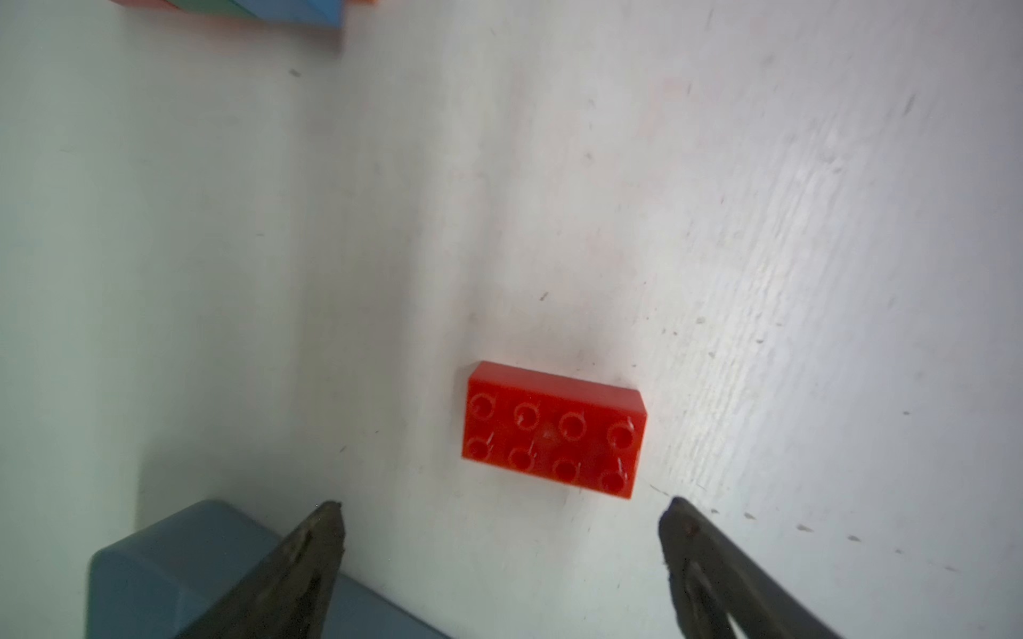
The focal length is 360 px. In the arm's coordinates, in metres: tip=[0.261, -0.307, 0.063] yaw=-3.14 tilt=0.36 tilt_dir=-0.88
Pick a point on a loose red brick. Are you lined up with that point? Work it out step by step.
Loose red brick: at (554, 428)
Where the gripper would land: (529, 444)
Error right in the image ≈ 0.009 m
Error up in the image ≈ 0.006 m
Image right, in the arm's axes = (cos(yaw), sin(yaw)) = (cos(-3.14), sin(-3.14)) = (-1.000, -0.002)
Image up, in the arm's axes = (-sin(yaw), cos(yaw)) = (0.002, -1.000)
Move = error right · image right + error up · image up = 0.009 · (-1.000, -0.002) + 0.006 · (0.002, -1.000) = (-0.009, -0.006) m
New position = tip + move = (0.261, -0.307) + (-0.009, -0.006) = (0.252, -0.313) m
Length of the move = √((-0.009)² + (-0.006)²) = 0.011 m
Lined up (within 0.02 m)? 0.011 < 0.02, so yes
